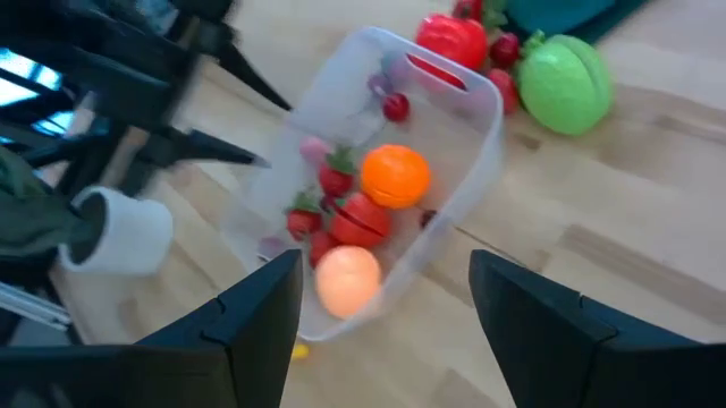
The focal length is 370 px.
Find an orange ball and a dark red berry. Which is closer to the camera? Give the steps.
Orange ball: pixel (394, 170), depth ≈ 26.7 cm
Dark red berry: pixel (397, 107), depth ≈ 31.0 cm
Compare the depths: 26.7 < 31.0
Closer: orange ball
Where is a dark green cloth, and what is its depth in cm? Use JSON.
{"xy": [41, 224], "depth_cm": 34.5}
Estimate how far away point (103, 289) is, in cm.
48.2
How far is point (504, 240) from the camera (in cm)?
26.6
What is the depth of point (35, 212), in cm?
33.9
